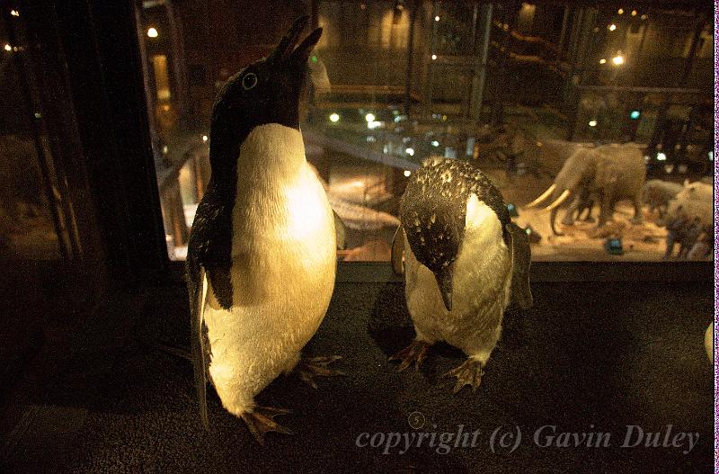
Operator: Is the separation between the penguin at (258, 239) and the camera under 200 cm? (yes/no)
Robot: Yes.
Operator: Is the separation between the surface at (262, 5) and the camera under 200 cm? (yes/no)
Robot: Yes.
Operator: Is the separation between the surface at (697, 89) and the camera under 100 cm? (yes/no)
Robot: No.
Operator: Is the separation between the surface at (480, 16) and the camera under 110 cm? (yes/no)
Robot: No.
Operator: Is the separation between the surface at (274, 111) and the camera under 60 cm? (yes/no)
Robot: No.
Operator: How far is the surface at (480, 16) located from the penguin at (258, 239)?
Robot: 76.7 cm.
